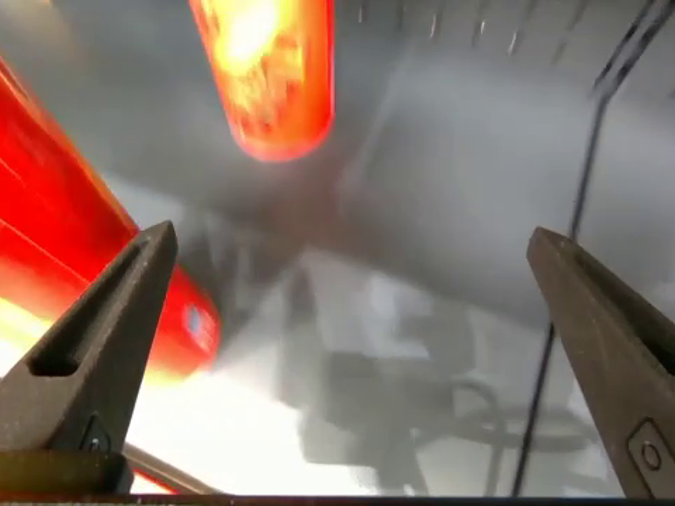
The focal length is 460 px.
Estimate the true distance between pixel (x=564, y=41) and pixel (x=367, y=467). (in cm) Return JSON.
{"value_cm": 25.9}
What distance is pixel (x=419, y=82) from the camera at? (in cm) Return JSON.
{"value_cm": 31.7}
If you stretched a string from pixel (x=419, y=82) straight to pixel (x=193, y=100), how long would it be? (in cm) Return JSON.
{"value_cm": 16.4}
